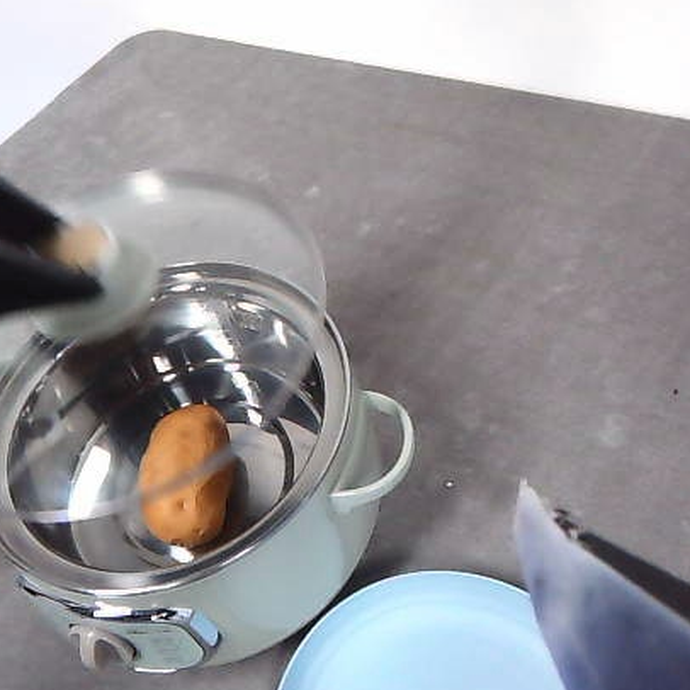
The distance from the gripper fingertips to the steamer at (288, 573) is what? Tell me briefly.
My estimate: 12 inches.
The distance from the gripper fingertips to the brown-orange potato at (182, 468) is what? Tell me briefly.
My estimate: 13 inches.
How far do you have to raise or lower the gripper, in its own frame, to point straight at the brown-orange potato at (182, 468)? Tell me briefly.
Move the gripper 6 inches down.
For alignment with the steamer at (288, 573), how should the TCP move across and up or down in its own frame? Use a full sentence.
It's 1 inch right and 7 inches down in the gripper's frame.
